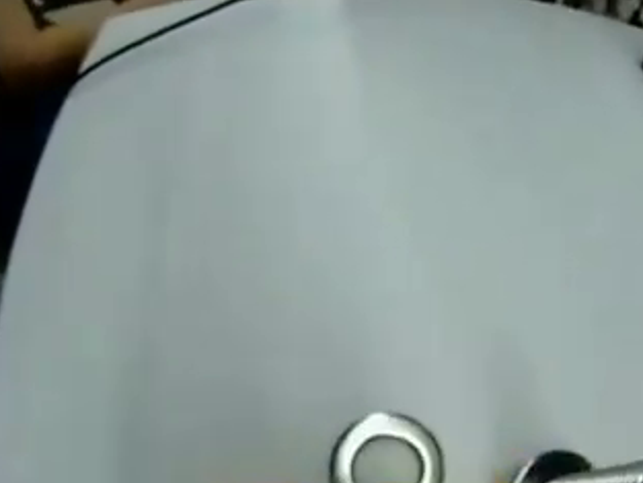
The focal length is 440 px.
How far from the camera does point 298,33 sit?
254 millimetres

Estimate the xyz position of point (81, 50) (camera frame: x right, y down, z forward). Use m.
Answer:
(-0.260, -0.221, 0.398)

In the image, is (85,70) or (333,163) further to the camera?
(85,70)

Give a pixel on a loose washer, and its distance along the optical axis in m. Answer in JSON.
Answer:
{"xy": [387, 461], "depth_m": 0.122}

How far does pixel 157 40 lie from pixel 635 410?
0.332 m

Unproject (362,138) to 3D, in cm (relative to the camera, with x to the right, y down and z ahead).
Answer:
(1.9, -4.8, 19.9)

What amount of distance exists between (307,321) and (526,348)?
0.265ft

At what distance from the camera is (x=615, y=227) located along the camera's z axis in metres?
0.174

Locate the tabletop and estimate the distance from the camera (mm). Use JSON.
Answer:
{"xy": [420, 169], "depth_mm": 188}

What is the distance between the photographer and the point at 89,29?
0.407 metres

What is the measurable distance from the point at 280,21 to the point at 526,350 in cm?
24.2

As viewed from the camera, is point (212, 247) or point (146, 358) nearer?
point (146, 358)

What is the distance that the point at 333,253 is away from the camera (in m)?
0.164

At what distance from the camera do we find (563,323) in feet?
0.485

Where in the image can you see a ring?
(344, 467)

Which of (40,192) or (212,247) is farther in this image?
(40,192)

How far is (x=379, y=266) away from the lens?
0.161m

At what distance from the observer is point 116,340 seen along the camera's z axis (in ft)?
0.477

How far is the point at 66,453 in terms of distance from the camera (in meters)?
0.121

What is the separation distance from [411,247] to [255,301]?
0.205 ft
